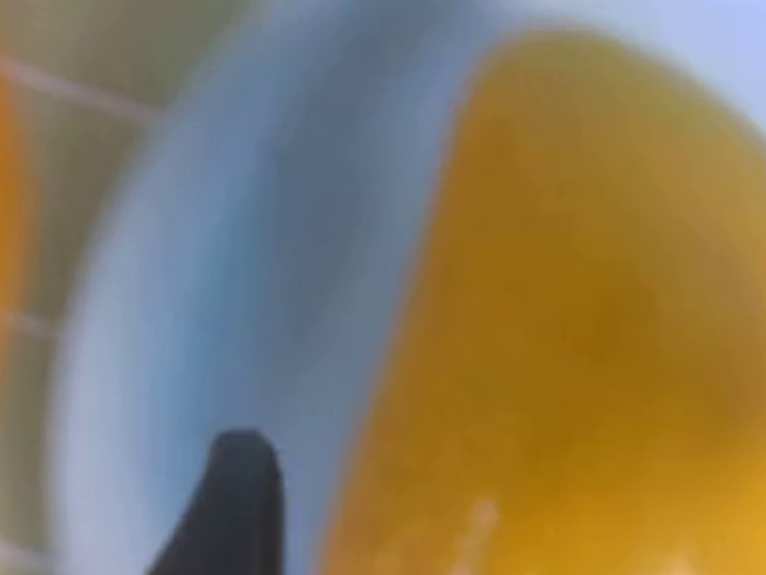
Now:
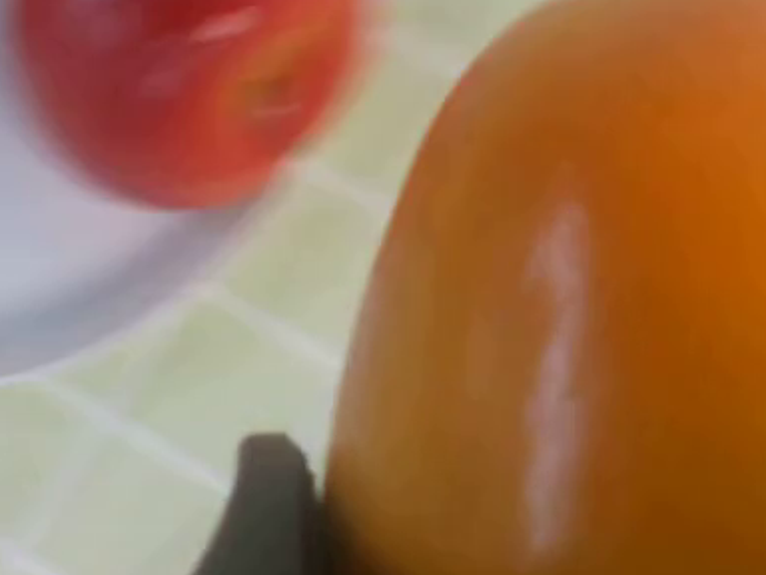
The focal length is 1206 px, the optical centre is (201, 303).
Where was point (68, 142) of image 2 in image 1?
out of view
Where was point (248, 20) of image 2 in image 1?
out of view
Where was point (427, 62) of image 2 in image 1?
out of view
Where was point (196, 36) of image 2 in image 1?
out of view
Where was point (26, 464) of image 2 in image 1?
out of view
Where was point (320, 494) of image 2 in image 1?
on the gripper
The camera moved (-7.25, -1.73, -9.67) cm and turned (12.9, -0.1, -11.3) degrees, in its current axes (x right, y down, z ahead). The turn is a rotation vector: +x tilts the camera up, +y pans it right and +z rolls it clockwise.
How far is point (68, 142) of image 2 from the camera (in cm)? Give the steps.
Same point in image 1: out of view, so can't triangulate
Depth ≈ 26.5 cm
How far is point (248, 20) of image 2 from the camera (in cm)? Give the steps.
Same point in image 1: out of view, so can't triangulate
Depth ≈ 24.8 cm
